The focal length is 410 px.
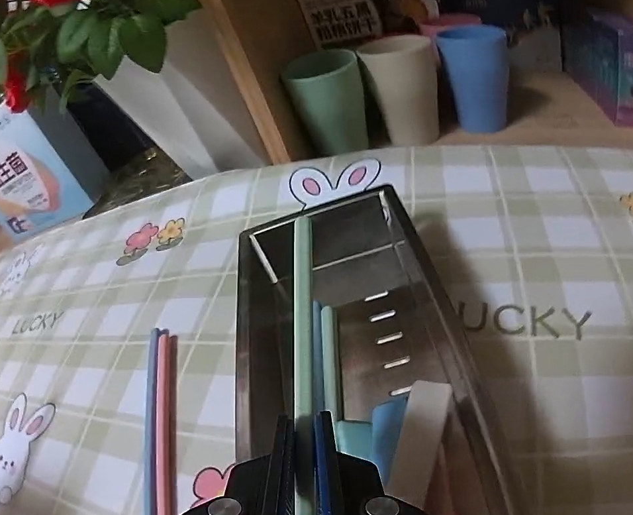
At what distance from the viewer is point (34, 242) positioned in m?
0.522

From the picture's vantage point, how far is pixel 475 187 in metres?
0.286

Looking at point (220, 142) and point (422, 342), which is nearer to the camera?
point (422, 342)

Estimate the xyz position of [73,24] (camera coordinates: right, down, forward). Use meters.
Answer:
(-0.189, -0.201, 0.251)

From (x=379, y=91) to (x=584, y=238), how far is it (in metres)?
0.228

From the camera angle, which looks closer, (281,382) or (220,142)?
(281,382)

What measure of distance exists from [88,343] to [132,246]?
0.121 m

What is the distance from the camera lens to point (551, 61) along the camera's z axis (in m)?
0.477

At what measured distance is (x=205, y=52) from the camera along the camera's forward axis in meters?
0.329

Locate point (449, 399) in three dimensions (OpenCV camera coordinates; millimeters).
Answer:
(54, 55, 150)

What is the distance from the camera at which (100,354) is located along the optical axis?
0.892 ft

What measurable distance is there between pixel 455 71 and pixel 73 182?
0.538 meters

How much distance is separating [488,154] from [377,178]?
9.7 centimetres

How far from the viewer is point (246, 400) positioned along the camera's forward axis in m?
0.158

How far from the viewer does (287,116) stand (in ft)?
1.192

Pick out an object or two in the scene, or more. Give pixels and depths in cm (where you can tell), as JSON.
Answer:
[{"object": "pink chopstick", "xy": [162, 422], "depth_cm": 20.7}, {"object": "green chopstick", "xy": [302, 316]}, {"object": "blue box", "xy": [22, 183], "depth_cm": 54.9}, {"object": "steel utensil tray", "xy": [257, 289], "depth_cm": 22.1}]

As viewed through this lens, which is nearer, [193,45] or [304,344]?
[304,344]

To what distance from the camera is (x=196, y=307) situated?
0.902 feet
